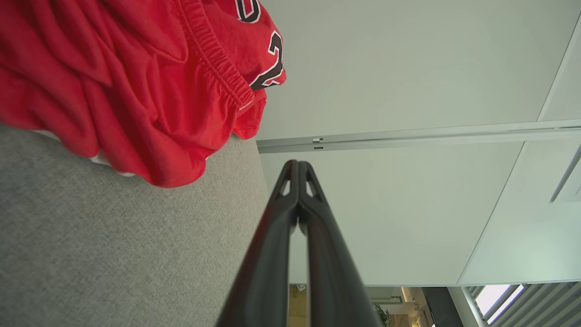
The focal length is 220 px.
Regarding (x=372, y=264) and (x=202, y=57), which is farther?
(x=372, y=264)

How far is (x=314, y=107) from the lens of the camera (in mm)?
683

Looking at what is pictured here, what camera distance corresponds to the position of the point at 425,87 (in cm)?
60.1

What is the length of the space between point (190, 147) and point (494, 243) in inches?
50.02

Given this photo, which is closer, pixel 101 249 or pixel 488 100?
pixel 101 249

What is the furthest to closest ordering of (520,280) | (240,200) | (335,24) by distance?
(520,280), (335,24), (240,200)

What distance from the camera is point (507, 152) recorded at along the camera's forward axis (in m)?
0.697

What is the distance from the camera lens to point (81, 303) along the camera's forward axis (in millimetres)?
110

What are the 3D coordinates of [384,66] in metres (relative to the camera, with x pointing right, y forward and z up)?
(0.249, 0.577, 0.236)

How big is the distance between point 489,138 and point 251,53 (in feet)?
2.692

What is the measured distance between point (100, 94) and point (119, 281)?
0.112 meters

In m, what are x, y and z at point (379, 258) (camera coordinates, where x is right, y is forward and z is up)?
(0.429, 1.049, -0.486)

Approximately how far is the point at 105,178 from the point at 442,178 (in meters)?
0.924

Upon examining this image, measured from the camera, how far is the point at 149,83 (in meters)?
0.107

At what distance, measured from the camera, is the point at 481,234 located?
894 millimetres

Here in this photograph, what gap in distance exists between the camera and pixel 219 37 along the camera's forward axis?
171mm

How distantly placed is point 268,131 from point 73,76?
0.682 metres

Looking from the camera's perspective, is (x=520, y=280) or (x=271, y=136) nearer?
(x=271, y=136)

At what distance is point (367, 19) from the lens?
20.00 inches

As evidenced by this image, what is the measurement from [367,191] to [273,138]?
0.415 meters

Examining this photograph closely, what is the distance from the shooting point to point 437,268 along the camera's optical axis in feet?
3.414

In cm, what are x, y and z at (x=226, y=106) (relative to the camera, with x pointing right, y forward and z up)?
(-4.4, 15.4, 3.5)

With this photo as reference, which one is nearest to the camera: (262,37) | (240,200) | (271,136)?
(262,37)
